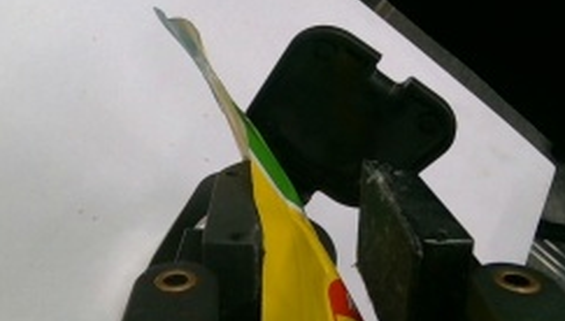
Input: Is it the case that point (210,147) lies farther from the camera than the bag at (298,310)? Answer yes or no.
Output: yes
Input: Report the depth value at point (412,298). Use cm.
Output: 8.0 cm
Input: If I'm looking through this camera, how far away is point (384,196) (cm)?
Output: 9.7 cm
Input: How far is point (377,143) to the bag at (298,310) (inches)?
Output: 5.2 in
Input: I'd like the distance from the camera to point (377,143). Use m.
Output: 0.208 m
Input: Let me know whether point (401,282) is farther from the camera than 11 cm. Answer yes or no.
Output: no
